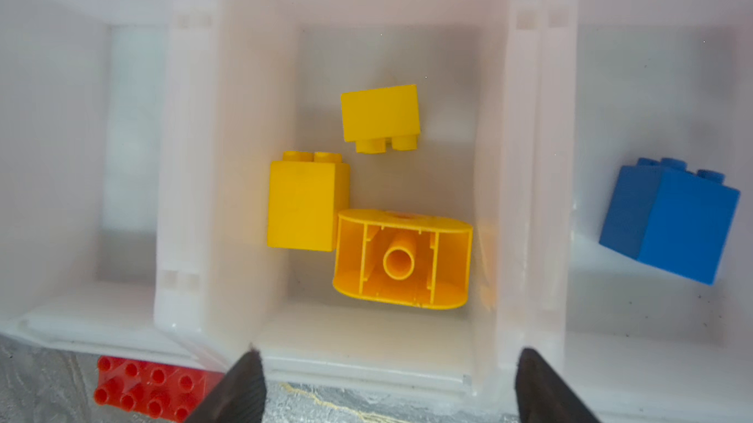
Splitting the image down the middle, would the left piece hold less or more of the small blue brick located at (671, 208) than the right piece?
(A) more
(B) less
(B) less

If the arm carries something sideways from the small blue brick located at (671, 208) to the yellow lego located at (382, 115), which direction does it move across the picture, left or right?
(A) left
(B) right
(A) left

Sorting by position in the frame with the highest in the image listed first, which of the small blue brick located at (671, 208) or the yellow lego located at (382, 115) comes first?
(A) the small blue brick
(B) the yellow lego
(B) the yellow lego

